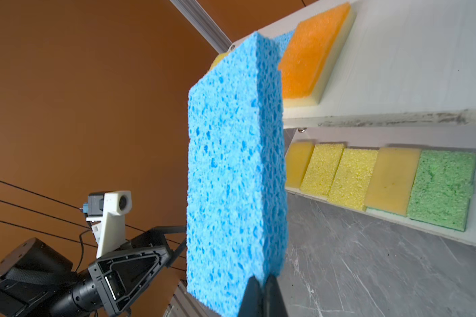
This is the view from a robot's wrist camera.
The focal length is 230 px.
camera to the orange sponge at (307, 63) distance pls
23.9 cm.

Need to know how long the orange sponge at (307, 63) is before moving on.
11.7 cm.

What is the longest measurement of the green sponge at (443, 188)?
11.5 cm.

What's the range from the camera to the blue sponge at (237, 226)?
10.1 cm.

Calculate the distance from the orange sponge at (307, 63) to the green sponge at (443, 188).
29.1 cm.

